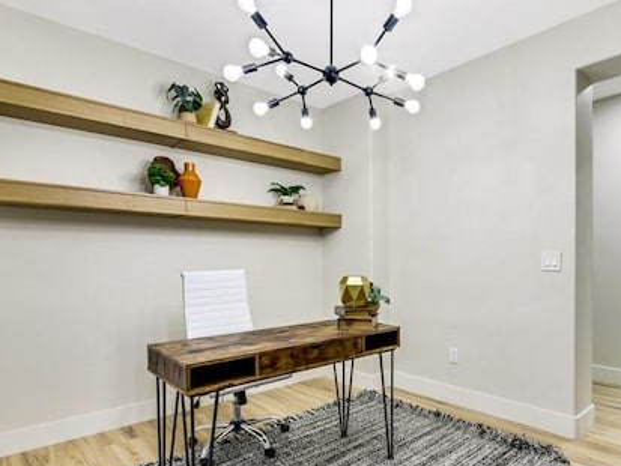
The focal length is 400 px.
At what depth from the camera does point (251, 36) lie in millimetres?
2965

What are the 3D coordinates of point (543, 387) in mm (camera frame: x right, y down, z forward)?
(1596, 1053, 2450)

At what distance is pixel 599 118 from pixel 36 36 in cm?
454

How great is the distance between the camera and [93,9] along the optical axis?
2.80 metres

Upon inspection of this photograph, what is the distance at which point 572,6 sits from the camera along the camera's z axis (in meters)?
2.29

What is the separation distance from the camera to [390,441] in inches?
86.9

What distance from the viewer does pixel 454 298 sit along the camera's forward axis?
3.05 meters

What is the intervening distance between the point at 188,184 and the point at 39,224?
3.04 feet

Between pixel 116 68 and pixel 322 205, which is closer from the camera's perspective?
pixel 116 68

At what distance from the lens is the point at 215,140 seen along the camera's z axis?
10.8ft

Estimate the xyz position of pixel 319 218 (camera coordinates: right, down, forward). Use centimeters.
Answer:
(12, -13, 377)

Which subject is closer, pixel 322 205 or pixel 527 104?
pixel 527 104

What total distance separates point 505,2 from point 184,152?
8.41ft

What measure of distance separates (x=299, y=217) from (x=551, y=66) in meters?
2.29

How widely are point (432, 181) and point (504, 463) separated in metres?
2.13

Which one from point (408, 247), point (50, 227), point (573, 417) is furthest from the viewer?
point (408, 247)

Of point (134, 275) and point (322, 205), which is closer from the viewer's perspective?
point (134, 275)

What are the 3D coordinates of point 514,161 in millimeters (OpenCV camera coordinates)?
(1487, -519, 2689)

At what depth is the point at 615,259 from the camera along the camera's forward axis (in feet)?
10.9

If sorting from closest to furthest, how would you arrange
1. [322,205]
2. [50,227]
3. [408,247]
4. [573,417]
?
[573,417]
[50,227]
[408,247]
[322,205]

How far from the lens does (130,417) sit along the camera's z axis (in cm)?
302

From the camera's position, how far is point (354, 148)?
12.5 ft

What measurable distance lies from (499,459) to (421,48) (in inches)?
111
